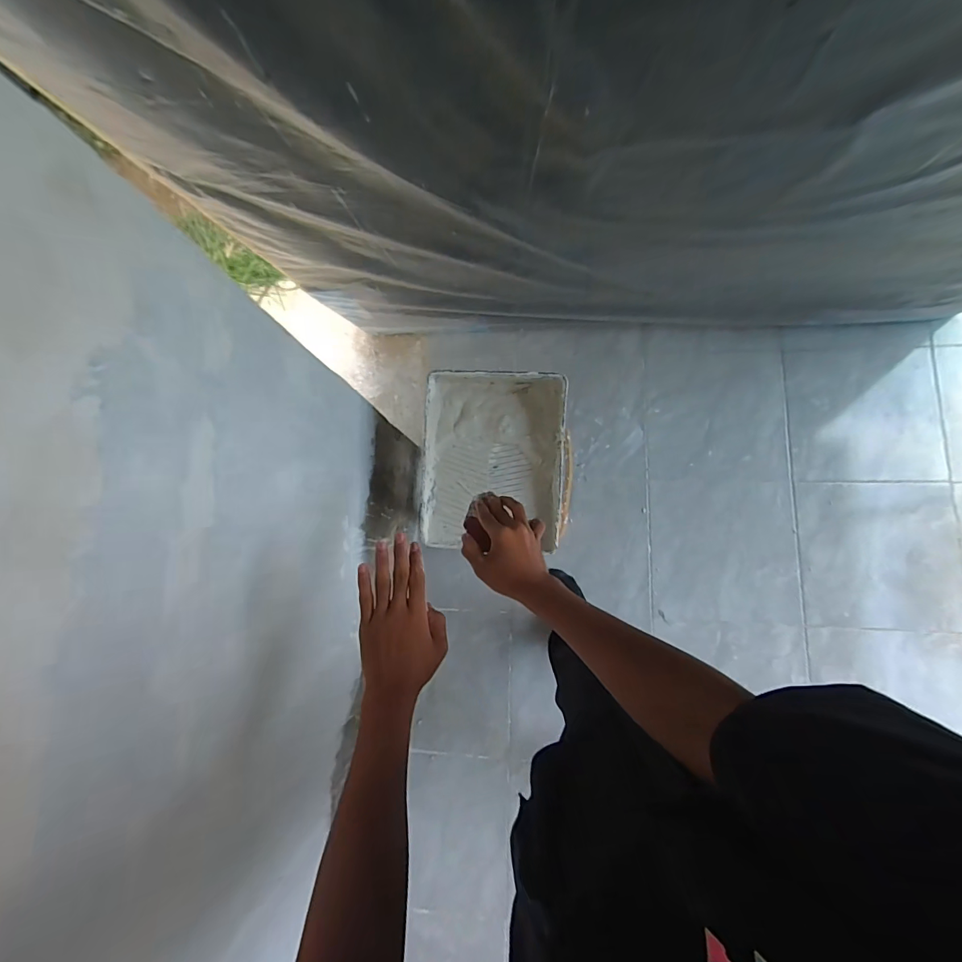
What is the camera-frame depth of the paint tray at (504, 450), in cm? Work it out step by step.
Edges: (456, 371), (456, 548)
True span across the line of sight ~ 35.7 cm
Span in pixels = 548 - 371 = 177 px
Focal length ~ 430 px
Distance from the camera = focal length * true span / span in pixels = 430 * 35.7 / 177 = 86.7 cm
